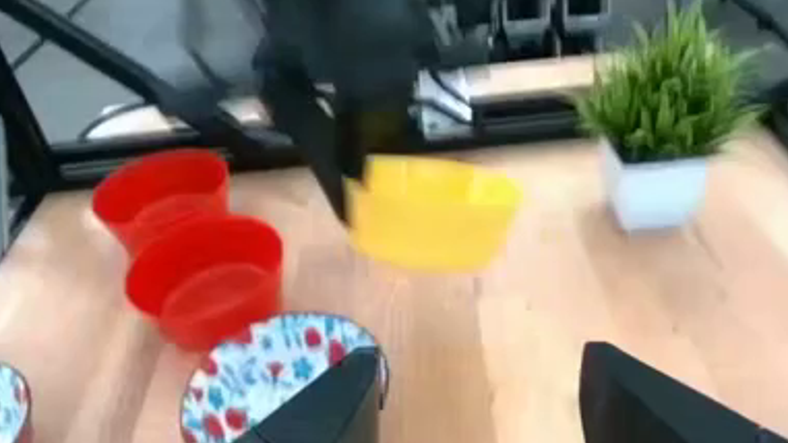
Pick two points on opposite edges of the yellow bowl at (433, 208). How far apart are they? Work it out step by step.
Actual size ≈ 9.6 cm
Edge pixels: (350, 207), (509, 221)
Size in the image = √((509 − 350)² + (221 − 207)²) = 160 px
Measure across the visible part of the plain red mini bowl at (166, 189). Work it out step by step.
Actual size ≈ 11.7 cm
Edge pixels: (102, 221), (227, 165)
Size in the image = √((227 − 102)² + (221 − 165)²) = 137 px
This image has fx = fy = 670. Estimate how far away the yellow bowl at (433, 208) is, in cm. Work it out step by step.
Distance = focal length × actual size / size in the image = 670 × 9.6 / 160 = 40.2 cm
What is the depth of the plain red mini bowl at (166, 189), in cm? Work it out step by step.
Distance = focal length × actual size / size in the image = 670 × 11.7 / 137 = 57.2 cm
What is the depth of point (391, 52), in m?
0.316
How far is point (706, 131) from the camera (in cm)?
46.9
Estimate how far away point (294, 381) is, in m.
0.433
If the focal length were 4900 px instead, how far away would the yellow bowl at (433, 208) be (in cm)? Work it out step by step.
Distance = focal length × actual size / size in the image = 4900 × 9.6 / 160 = 294.0 cm
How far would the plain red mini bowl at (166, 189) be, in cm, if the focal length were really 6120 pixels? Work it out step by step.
Distance = focal length × actual size / size in the image = 6120 × 11.7 / 137 = 522.7 cm
